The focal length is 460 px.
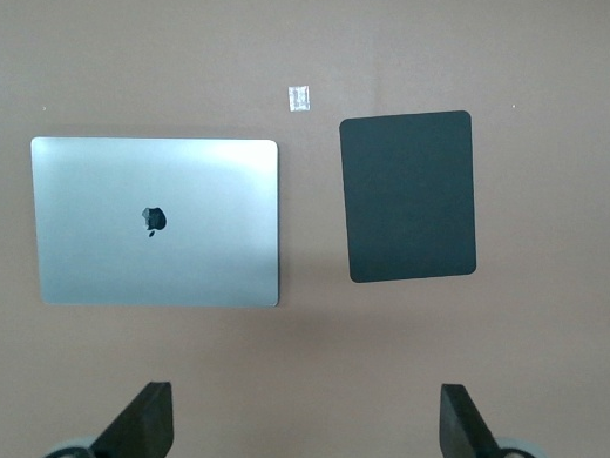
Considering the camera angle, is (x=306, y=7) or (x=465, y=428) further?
(x=306, y=7)

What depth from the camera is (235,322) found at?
60.4 centimetres

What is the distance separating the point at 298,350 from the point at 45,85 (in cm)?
45.9

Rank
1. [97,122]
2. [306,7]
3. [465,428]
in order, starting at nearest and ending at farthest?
[465,428] < [306,7] < [97,122]

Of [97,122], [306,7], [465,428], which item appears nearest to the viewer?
[465,428]

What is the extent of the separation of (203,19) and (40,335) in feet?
1.51

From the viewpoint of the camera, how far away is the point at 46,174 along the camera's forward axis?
582 millimetres

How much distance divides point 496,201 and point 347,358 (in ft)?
0.92

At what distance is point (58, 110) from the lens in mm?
579

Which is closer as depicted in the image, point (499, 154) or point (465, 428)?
point (465, 428)

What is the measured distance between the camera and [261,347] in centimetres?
60.6

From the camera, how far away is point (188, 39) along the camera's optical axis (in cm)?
55.6

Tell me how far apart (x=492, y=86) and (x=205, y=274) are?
427 millimetres

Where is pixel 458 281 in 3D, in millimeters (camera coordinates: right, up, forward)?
(199, -68, 577)

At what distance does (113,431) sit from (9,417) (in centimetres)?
65.6

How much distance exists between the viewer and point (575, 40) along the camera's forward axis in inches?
20.69

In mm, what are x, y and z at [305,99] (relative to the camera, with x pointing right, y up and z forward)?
(1, 159, 557)

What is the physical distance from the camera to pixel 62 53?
1.864 ft

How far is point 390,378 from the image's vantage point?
1.974 ft

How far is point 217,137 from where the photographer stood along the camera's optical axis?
0.57m

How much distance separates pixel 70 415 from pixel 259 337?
28.1 centimetres

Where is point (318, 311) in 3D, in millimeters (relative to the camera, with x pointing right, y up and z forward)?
(19, -107, 595)

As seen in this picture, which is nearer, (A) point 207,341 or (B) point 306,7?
(B) point 306,7
